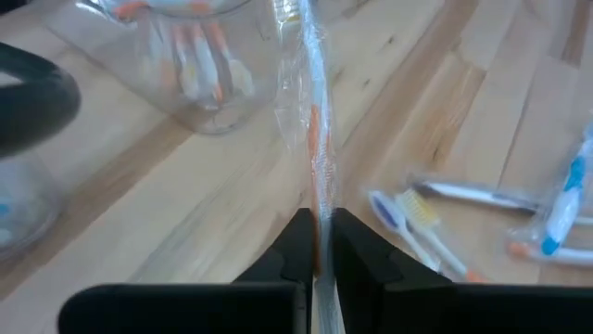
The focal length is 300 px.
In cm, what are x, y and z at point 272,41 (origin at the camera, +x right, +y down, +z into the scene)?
(-2.5, -12.6, 29.4)

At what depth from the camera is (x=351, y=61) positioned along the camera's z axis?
0.294 metres

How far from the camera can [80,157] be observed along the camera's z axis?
208 mm

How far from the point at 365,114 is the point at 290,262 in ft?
0.706

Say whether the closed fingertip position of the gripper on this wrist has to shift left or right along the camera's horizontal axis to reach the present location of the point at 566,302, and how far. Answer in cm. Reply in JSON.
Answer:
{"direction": "right", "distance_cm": 2.2}

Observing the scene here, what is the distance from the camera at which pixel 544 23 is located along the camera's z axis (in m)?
0.373

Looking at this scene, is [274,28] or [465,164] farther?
[274,28]

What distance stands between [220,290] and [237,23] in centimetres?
31.3

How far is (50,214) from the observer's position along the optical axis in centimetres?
18.6

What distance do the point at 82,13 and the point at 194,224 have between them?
247 millimetres

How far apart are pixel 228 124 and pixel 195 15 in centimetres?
13.0

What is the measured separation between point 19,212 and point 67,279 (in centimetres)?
5.5

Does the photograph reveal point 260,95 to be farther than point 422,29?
No

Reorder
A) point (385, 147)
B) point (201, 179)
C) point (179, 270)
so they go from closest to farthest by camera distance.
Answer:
point (179, 270) < point (201, 179) < point (385, 147)

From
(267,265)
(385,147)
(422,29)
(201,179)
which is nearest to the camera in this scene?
(267,265)

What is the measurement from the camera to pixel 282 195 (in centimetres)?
21.2

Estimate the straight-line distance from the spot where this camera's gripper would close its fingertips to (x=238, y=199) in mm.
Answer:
110

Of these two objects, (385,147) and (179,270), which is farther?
(385,147)

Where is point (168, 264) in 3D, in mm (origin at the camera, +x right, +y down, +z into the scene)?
(-78, 57, 180)

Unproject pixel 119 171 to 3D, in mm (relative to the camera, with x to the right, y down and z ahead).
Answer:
(-124, 1, 206)

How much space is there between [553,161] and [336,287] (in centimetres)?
27.3

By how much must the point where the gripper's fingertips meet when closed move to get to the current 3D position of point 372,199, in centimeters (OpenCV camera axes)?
(4.4, 0.2, 11.0)

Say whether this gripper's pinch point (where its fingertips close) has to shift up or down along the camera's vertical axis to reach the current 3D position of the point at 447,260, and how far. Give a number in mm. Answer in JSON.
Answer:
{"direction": "down", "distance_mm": 42}

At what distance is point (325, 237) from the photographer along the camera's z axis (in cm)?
9.9

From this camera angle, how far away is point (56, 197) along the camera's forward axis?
0.630 feet

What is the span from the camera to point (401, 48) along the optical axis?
31.4cm

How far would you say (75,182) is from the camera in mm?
199
